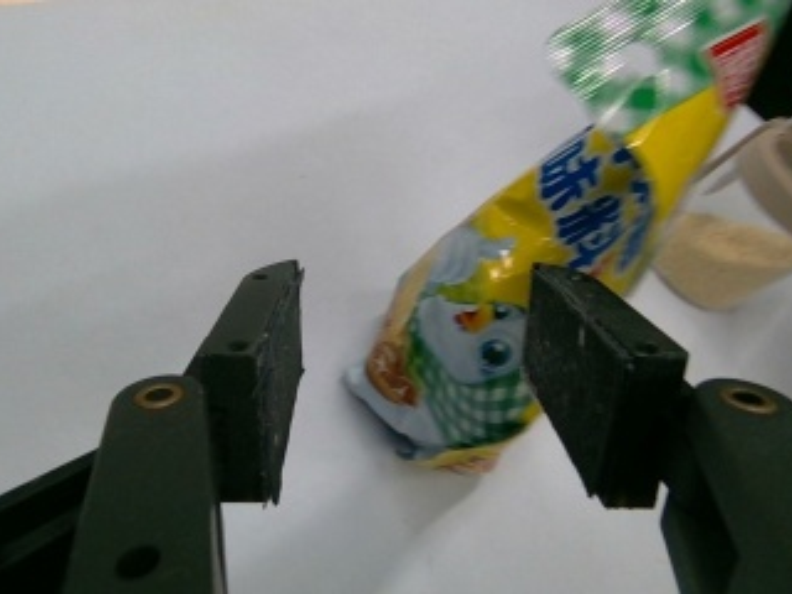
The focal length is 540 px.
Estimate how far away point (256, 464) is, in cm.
8.1
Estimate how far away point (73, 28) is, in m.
0.289
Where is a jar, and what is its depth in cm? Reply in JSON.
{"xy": [778, 209], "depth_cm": 29.2}
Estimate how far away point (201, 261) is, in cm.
24.4
